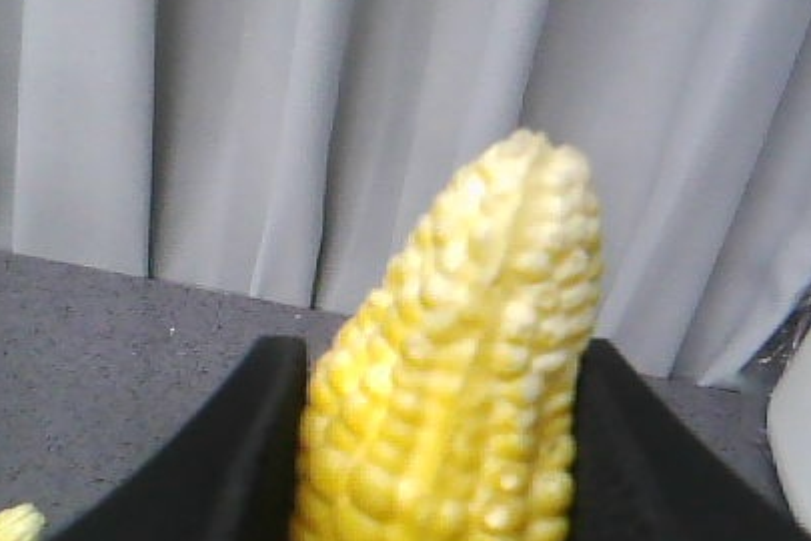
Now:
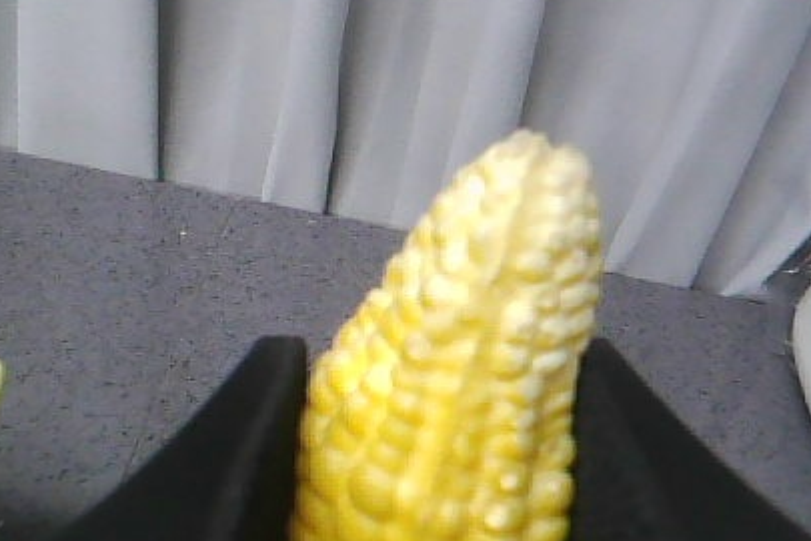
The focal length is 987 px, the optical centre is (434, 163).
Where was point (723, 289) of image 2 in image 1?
[700, 379]
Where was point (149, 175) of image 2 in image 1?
[140, 272]
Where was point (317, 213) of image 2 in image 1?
[303, 308]
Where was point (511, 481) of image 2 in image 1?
moved
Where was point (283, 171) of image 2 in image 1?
[272, 260]
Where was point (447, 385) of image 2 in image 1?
moved
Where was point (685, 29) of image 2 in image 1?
[654, 128]
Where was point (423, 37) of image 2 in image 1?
[406, 137]
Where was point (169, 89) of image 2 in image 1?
[161, 189]
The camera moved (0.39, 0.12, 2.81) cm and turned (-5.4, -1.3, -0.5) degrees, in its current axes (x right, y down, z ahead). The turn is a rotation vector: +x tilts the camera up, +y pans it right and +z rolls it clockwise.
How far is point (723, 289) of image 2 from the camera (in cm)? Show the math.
In image 1: (700, 379)
Lens distortion: small
With the camera's turn undone = (700, 379) rotated by (5.4, 1.3, 0.5) degrees = (718, 287)
Shift in x = 718 − 723 = -5 px, too small to triangulate
Estimated depth ≈ 71.5 cm
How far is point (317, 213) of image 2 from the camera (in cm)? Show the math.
In image 1: (303, 308)
Lens distortion: small
With the camera's turn undone = (303, 308) rotated by (5.4, 1.3, 0.5) degrees = (326, 213)
Shift in x = 326 − 317 = 9 px, too small to triangulate
Estimated depth ≈ 68.8 cm
